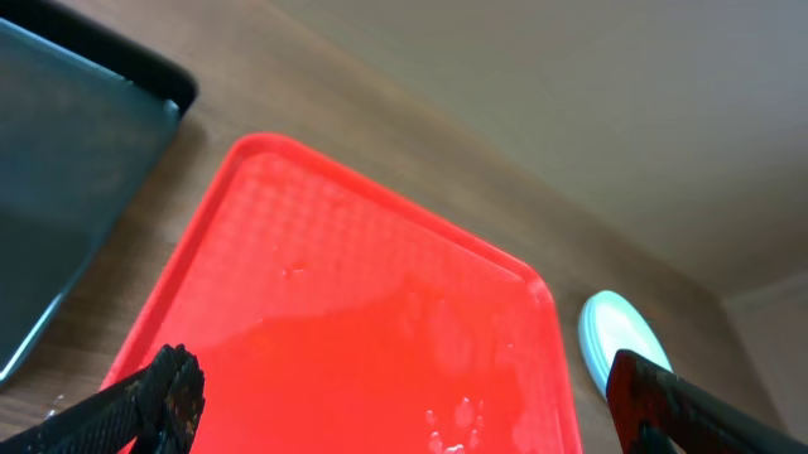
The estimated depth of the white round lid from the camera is 56.7 centimetres.
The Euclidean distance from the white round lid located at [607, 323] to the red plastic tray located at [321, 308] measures 42.6 centimetres.
